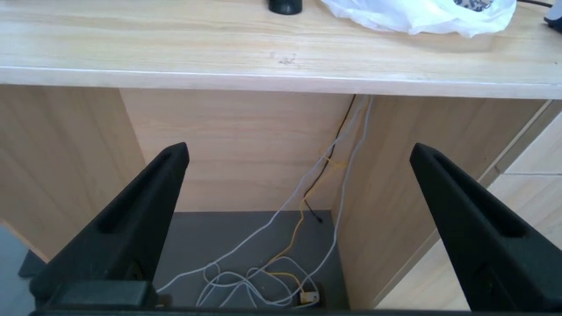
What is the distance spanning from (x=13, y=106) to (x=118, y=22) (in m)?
0.275

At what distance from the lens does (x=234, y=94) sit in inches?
32.74

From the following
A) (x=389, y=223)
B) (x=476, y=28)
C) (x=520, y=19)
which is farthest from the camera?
(x=389, y=223)

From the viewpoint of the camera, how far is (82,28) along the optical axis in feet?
1.092

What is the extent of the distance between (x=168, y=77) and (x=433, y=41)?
0.332 meters

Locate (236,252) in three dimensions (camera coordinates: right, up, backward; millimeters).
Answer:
(-152, -340, -1119)

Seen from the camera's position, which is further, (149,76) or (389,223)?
(389,223)

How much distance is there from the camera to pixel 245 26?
36.3 cm

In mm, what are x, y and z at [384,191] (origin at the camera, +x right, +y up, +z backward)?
(291, -72, -767)

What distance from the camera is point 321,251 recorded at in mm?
1143

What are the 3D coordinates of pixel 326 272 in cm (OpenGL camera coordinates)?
(19.3, -41.2, -109.8)

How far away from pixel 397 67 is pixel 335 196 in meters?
0.895

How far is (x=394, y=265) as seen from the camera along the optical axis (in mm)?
717

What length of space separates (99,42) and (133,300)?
34.4 cm

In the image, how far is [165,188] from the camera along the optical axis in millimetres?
104

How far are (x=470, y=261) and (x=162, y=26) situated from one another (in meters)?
0.382

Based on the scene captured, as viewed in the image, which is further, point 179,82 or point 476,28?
point 476,28

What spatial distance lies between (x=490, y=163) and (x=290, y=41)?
357 mm

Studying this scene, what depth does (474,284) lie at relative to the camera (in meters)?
0.088

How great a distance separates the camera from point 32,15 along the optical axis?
35.4 centimetres

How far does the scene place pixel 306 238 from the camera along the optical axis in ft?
3.838

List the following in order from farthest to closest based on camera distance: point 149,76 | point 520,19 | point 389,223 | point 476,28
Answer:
point 389,223, point 520,19, point 476,28, point 149,76

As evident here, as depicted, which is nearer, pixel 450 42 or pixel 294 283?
pixel 450 42
